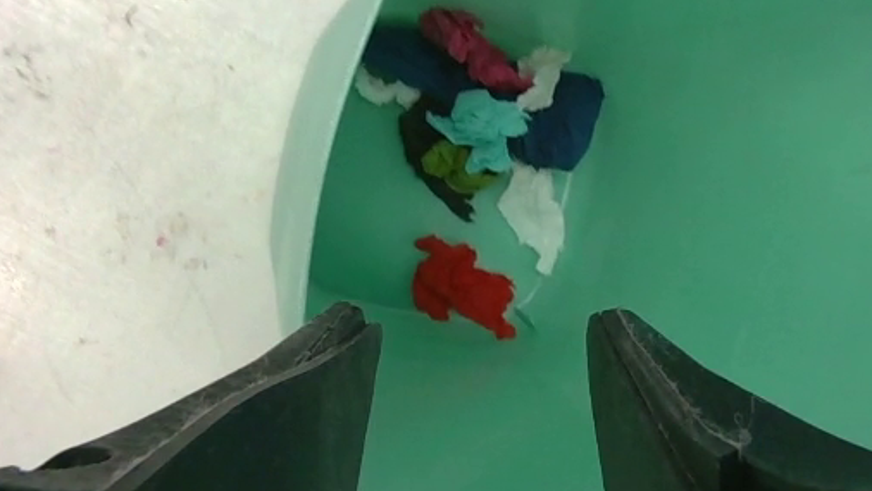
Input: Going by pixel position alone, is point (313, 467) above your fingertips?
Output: No.
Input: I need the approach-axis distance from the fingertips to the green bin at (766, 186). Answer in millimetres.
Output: Roughly 143 mm ahead of the tips.
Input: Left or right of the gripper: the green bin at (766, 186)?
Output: Confirmed: right.
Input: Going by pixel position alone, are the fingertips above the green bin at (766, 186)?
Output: No.
